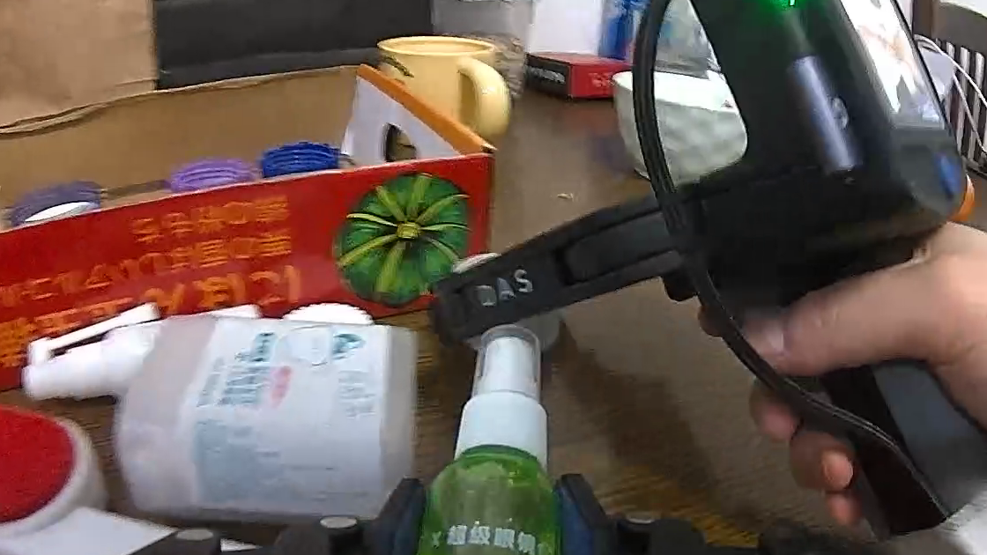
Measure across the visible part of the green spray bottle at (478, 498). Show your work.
Physical span ~ 2.7 cm
Endpoints: (428, 496), (555, 503)
Span in pixels = sqrt((555 - 428)**2 + (503 - 496)**2) = 127 px
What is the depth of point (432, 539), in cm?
13.0
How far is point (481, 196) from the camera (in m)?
0.274
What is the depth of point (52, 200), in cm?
37.5
